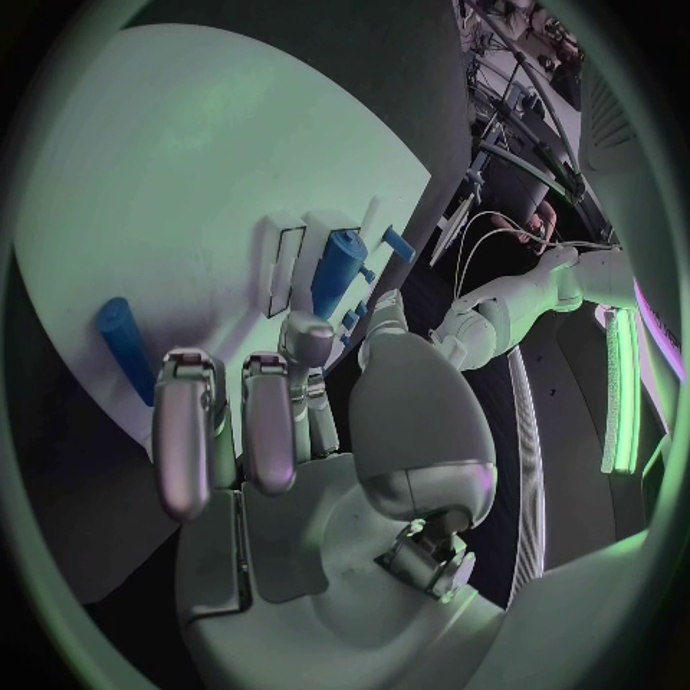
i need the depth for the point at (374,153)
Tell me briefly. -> About 122 millimetres.
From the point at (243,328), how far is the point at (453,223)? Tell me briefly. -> My estimate is 1718 millimetres.
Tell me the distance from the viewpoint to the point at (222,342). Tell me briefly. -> It's 117 millimetres away.
